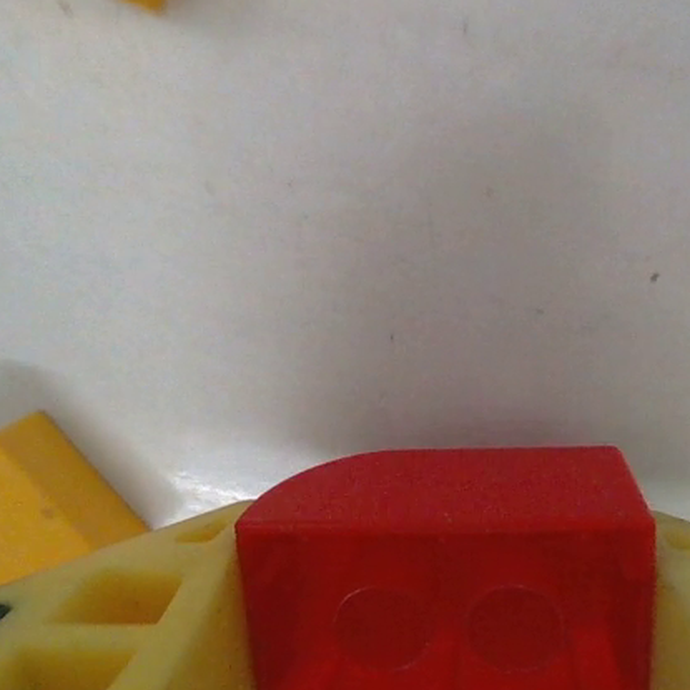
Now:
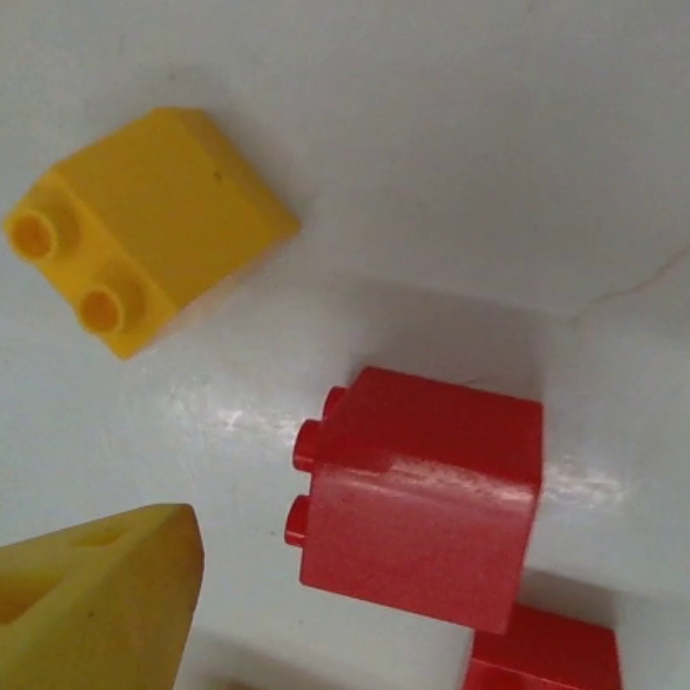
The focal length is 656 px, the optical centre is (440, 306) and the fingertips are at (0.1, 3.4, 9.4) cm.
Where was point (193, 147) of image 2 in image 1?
[20, 479]
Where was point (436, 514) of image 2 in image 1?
out of view
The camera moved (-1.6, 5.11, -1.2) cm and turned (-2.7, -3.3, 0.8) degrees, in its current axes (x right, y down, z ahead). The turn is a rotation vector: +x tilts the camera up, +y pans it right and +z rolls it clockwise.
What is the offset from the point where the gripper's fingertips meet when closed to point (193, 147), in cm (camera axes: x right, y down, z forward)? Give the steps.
Same point in image 1: (20, 479)
Lens distortion: small
With the camera's turn undone = (20, 479) rotated by (2.7, 3.3, -0.8) degrees = (78, 446)
Parallax in y = 446 - 147 = 299 px
Pixels from centre = 446 - 306 = 140 px
Depth = (focal length * move down - pixels from centre * move ahead) / parallax = (656 * 5.11 - 140 * (-1.2)) / 299 = (3352.16 - (-168)) / 299 = 3520.16 / 299 = 11.8 cm
Right of the camera = (x - centre x) * depth / focal length = (193 - 440) * 11.8 / 656 = -4.4 cm
Down from the camera = (y - centre y) * depth / focal length = (147 - 306) * 11.8 / 656 = -2.9 cm
From the fingertips = (right, down, depth) - fingertips = (-4.4, -2.9, 11.8) - (0.1, 3.4, 9.4) = (-4.5, -6.3, 2.4) cm
Between the fingers? no
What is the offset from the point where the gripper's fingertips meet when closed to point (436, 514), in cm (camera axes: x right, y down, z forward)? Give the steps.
Same point in image 1: out of view, so can't triangulate
Estimated depth ≈ 10.8 cm
Right of the camera = (x - centre x) * depth / focal length = (436 - 440) * 10.8 / 656 = -0.1 cm
Down from the camera = (y - centre y) * depth / focal length = (514 - 306) * 10.8 / 656 = 3.4 cm
From the fingertips = (right, down, depth) - fingertips = (-0.1, 3.4, 10.8) - (0.1, 3.4, 9.4) = (-0.2, 0.0, 1.4) cm
Between the fingers? maybe
